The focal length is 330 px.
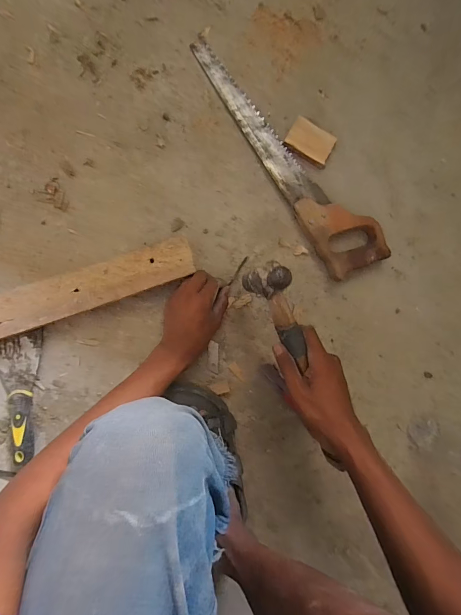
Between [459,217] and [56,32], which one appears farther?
[459,217]

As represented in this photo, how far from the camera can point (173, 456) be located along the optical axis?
0.241m

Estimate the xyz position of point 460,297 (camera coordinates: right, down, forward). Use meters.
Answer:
(0.410, -0.018, 0.586)

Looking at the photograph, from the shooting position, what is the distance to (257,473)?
1.785 ft

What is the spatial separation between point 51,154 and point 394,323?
0.612 meters

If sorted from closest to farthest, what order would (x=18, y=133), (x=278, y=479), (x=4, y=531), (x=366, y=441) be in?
(x=4, y=531), (x=366, y=441), (x=18, y=133), (x=278, y=479)

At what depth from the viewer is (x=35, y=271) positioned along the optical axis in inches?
19.28

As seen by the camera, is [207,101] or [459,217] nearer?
[207,101]

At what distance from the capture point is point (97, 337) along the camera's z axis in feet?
1.657

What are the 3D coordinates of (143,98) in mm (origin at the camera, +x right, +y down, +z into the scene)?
(-133, -320, 504)

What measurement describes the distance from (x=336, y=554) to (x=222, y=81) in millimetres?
808

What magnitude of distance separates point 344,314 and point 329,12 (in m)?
0.501

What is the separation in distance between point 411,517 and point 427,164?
547mm

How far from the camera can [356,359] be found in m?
0.570

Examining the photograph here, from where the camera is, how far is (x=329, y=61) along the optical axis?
0.544 m

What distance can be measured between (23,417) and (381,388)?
57.4 centimetres

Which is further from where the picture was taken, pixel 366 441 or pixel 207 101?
pixel 207 101

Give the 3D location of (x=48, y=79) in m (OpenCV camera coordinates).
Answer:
(-0.268, -0.335, 0.483)

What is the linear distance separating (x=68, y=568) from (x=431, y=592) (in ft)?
1.100

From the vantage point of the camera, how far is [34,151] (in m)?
0.483

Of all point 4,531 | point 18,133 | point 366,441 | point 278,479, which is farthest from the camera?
point 278,479

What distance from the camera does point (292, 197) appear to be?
526 millimetres

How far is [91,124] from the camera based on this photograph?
19.40 inches
